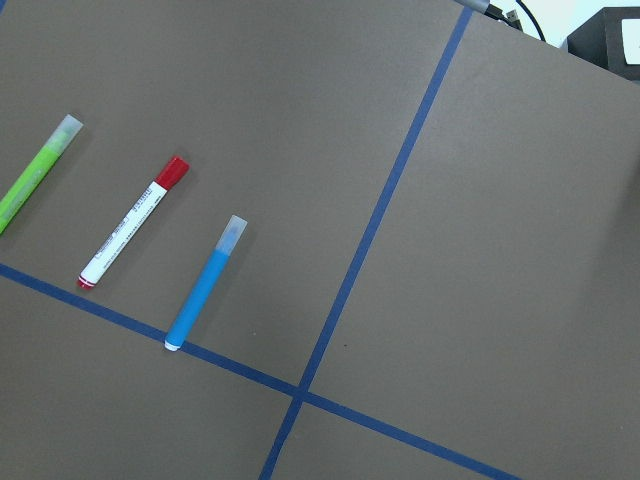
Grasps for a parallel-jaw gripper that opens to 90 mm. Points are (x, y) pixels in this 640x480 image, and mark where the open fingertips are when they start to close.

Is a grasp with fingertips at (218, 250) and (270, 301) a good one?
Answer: No

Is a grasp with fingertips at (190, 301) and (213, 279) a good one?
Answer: No

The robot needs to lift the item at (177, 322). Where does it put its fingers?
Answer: [[188, 272], [224, 291]]

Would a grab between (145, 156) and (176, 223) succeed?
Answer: Yes

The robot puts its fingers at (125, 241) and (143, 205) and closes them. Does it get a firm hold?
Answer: No

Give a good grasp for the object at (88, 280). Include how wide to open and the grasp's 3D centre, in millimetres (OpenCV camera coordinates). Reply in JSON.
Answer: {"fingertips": [[118, 211], [150, 235]], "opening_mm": 36, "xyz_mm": [-169, -13, 419]}

